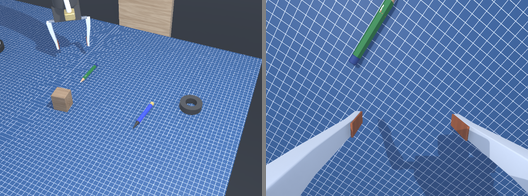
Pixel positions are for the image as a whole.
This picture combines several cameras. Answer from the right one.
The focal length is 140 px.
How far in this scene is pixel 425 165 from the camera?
0.203m

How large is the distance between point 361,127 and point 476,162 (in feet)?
0.580

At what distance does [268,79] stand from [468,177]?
31.7cm

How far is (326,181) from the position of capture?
216mm

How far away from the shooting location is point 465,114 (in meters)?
0.182

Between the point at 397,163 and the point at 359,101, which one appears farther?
the point at 397,163

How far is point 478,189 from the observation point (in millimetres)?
210

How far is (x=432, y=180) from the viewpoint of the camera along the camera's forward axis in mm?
209

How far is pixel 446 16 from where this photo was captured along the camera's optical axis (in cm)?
15.6

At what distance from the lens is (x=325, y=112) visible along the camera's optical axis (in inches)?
7.44

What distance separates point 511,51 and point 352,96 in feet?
0.675

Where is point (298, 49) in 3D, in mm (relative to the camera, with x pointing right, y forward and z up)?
(-125, 170, 62)

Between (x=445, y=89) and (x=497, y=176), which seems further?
(x=497, y=176)

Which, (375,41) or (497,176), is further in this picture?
(497,176)

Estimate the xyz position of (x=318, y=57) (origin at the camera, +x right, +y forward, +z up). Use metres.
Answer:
(-0.100, 0.172, 0.051)

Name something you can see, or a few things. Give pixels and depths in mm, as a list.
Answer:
- pencil [371,31]: 153 mm

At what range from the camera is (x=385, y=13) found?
0.150m

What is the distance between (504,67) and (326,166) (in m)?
0.286
